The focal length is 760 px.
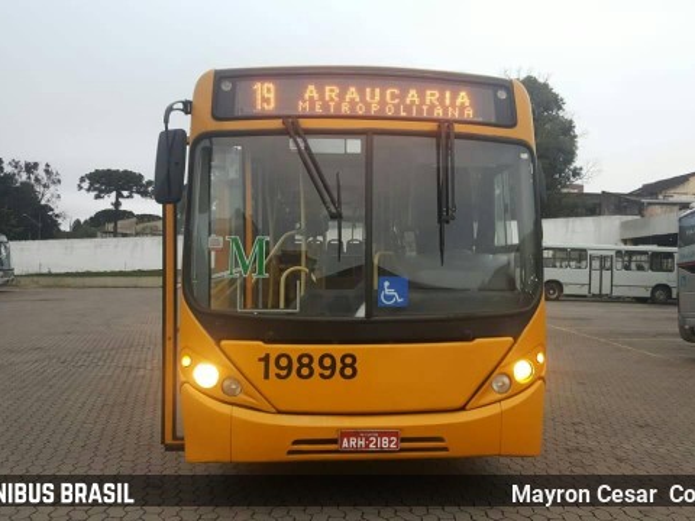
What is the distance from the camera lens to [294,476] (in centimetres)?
545

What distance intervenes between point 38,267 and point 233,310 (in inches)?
2014

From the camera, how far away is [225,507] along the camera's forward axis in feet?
15.7

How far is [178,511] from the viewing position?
15.5ft

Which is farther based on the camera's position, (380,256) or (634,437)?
(634,437)

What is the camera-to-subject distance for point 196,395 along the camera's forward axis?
184 inches

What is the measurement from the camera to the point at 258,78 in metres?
5.03

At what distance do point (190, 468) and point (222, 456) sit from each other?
135 centimetres

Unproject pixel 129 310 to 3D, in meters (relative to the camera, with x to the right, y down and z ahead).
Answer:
(-6.91, 1.59, 24.31)

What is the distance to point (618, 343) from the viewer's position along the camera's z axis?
1560cm

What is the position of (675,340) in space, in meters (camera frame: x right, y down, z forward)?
(7.32, 1.79, 16.59)

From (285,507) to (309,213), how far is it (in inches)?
73.3

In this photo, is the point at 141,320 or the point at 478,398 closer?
the point at 478,398

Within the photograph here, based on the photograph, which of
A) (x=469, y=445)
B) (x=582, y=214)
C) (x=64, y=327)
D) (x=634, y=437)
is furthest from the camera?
(x=582, y=214)

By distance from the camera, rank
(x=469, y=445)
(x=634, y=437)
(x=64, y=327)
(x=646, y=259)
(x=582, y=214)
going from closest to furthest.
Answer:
(x=469, y=445) < (x=634, y=437) < (x=64, y=327) < (x=646, y=259) < (x=582, y=214)

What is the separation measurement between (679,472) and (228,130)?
4165mm

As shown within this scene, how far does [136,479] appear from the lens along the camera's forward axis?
215 inches

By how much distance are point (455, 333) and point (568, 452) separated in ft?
7.50

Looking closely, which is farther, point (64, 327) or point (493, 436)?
point (64, 327)

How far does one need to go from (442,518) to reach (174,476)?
2.08 meters

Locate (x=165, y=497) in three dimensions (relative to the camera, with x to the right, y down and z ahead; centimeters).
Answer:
(-120, 156, 504)

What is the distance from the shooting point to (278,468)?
18.7 feet

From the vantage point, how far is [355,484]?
5.28 metres
